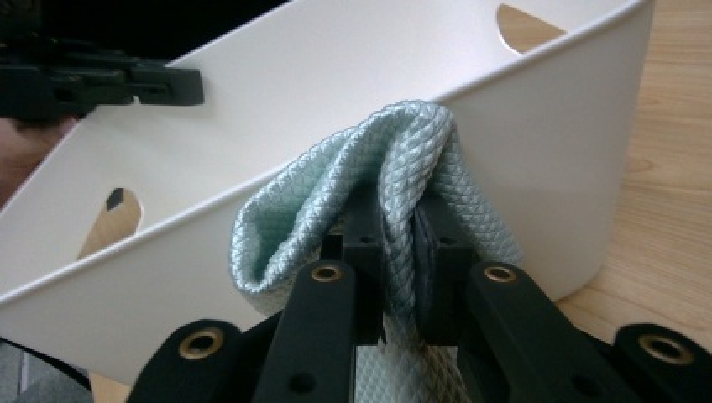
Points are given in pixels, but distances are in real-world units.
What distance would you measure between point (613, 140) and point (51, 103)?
0.890ft

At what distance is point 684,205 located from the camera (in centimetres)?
20.0

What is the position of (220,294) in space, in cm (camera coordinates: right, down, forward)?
(-4.5, 3.1, 12.1)

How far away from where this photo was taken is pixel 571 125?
4.18 inches

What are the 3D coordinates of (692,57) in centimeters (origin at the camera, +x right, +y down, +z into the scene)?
(25.3, -10.7, 27.3)

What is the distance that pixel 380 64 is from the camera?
263 millimetres

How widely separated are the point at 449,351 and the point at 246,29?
0.754 feet

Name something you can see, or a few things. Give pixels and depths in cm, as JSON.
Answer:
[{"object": "cloth", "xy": [395, 158], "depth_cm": 9.1}, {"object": "bin wall", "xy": [538, 143], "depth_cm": 9.9}]

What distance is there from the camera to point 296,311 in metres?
0.061

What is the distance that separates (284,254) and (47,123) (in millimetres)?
238

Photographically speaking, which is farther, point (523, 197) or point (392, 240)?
point (523, 197)

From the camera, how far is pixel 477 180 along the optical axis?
10.6 centimetres

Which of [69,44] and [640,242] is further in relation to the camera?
[69,44]

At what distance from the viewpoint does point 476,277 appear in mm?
68

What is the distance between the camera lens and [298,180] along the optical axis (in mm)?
95

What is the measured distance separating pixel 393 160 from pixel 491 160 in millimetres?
30

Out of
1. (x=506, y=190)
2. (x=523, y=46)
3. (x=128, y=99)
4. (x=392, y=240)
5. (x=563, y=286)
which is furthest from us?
(x=523, y=46)

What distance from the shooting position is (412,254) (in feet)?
0.289
